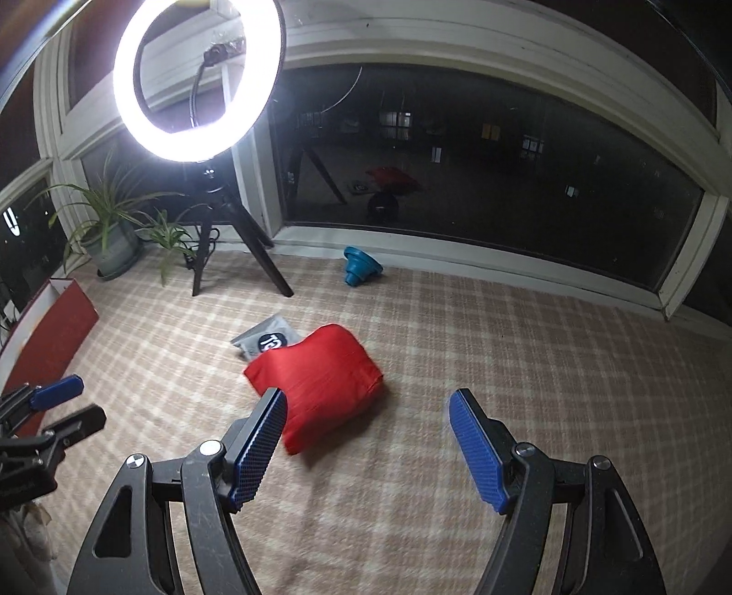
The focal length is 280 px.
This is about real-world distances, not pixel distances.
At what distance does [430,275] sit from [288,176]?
0.30 meters

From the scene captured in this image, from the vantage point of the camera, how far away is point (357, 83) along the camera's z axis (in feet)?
0.98

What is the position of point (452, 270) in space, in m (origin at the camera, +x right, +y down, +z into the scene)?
(0.139, -0.078, 0.442)

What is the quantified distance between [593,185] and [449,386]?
0.40 m

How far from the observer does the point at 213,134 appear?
0.738 ft

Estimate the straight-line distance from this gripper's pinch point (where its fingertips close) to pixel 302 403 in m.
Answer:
0.13

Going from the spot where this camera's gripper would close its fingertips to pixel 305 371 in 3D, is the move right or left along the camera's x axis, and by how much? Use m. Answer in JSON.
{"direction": "left", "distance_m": 0.059}

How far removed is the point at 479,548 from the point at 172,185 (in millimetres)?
747

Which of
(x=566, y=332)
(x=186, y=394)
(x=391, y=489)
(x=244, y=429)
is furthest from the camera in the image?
(x=566, y=332)

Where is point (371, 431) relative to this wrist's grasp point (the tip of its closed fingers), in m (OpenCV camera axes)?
(0.003, 0.075, 0.134)

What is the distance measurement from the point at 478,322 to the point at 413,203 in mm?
219

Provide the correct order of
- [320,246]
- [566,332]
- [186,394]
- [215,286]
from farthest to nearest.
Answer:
[320,246], [215,286], [566,332], [186,394]

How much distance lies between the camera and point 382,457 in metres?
0.24

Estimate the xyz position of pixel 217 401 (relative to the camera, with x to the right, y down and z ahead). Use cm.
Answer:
(-17.0, 9.4, 27.9)

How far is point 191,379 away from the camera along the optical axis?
0.30 metres

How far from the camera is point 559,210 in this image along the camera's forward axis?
36.5 centimetres

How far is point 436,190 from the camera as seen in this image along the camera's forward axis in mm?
404

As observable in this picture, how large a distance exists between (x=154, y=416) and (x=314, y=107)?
1.578 ft

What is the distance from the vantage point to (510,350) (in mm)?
329

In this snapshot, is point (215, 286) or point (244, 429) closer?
point (244, 429)

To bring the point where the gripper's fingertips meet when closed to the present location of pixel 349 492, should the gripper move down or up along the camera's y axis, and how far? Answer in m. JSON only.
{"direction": "down", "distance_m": 0.121}

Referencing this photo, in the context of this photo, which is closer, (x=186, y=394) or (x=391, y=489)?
(x=391, y=489)

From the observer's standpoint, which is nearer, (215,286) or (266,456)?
(266,456)

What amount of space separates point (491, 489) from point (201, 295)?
46.5 cm

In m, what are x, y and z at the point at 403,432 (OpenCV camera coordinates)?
(0.036, 0.113, 0.262)

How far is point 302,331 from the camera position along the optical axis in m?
0.35

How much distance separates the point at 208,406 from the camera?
274 millimetres
